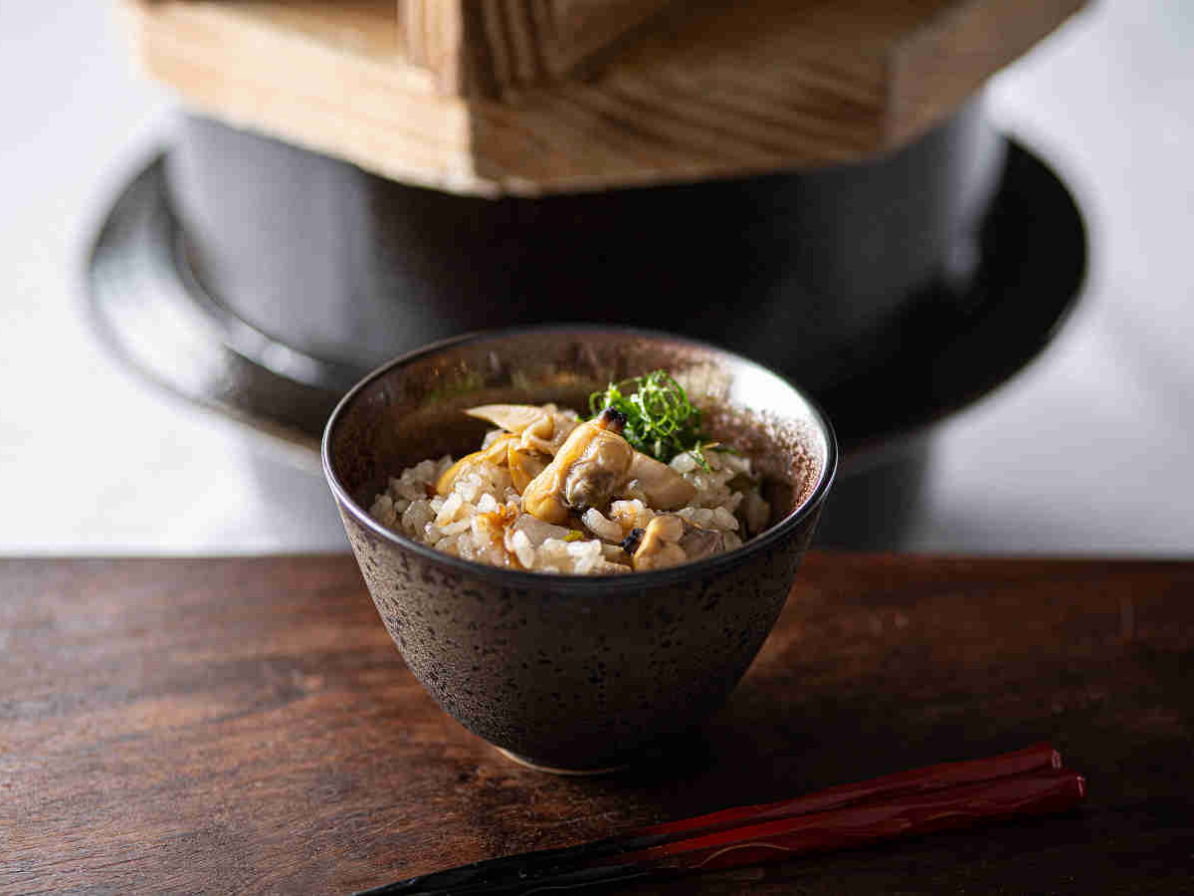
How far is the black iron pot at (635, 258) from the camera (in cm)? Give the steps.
Endpoints: (173, 206), (993, 195)
Physical size ≈ 23.7 cm
Apparent size = √((993 - 173)² + (206 - 195)²) = 820 px
Focal length ≈ 2700 px
Depth = focal length · physical size / apparent size = 2700 · 23.7 / 820 = 78.0 cm
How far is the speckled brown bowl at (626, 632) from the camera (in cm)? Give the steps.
Endpoints: (322, 471), (837, 471)
Physical size ≈ 10.2 cm
Apparent size = 837 - 322 = 515 px
Depth = focal length · physical size / apparent size = 2700 · 10.2 / 515 = 53.5 cm
